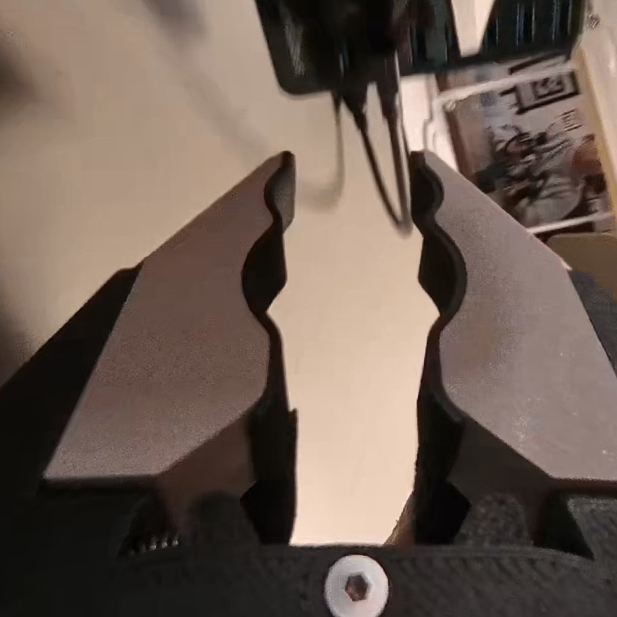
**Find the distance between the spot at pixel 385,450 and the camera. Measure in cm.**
approx. 28.6 centimeters

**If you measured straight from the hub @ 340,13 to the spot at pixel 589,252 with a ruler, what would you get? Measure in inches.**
approx. 68.2 inches

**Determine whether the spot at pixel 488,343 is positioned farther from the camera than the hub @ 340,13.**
no

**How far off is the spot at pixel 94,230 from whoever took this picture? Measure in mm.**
approx. 146 millimeters

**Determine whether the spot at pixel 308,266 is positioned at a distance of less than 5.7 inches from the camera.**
no

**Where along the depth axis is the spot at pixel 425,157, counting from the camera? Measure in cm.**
approx. 12.9 centimeters

